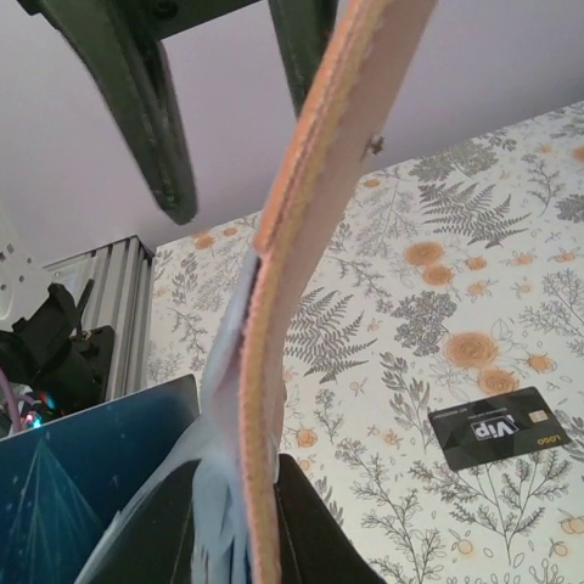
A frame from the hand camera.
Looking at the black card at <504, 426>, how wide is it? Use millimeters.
about 50 millimeters
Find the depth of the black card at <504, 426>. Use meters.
about 0.39 meters
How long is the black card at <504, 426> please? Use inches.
about 3 inches
